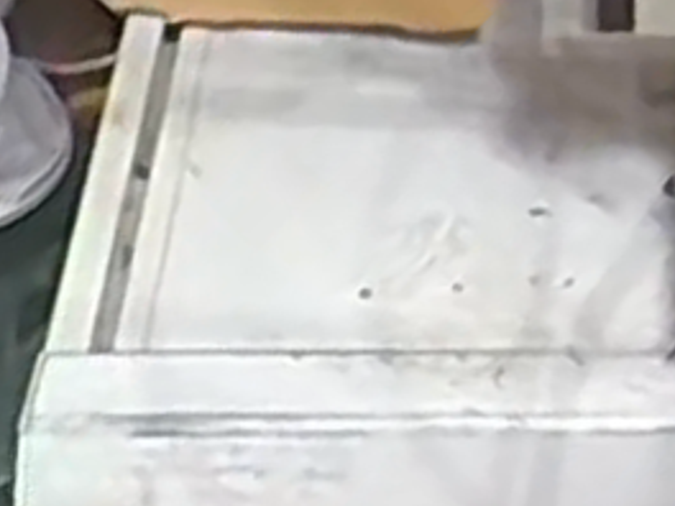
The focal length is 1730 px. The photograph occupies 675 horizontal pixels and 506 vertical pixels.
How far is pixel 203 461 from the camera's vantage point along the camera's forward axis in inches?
17.07

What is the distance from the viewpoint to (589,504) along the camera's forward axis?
41.8 cm

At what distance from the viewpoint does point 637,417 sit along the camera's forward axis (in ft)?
1.368

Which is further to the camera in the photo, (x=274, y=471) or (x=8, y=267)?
(x=8, y=267)

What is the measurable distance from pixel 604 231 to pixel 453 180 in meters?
0.046

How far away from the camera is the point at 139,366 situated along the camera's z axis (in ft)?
1.464

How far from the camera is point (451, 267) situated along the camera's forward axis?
45.2 cm

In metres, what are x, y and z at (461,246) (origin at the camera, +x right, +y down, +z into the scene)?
(0.033, -0.002, 0.455)

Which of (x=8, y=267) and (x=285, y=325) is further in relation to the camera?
(x=8, y=267)

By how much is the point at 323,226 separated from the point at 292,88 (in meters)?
0.050

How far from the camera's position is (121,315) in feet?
1.512

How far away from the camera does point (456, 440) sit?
0.424 metres

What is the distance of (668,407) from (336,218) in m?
0.107

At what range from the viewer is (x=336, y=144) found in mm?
483

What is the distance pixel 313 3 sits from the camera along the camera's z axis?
0.573 m

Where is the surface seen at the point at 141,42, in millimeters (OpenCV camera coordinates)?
(-58, -63, 520)

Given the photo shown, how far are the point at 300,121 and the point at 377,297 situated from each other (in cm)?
6.5

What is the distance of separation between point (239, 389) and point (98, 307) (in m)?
0.050

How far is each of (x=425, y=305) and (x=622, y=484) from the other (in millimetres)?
69

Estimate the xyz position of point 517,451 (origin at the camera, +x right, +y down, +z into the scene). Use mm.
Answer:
(44, 48, 421)
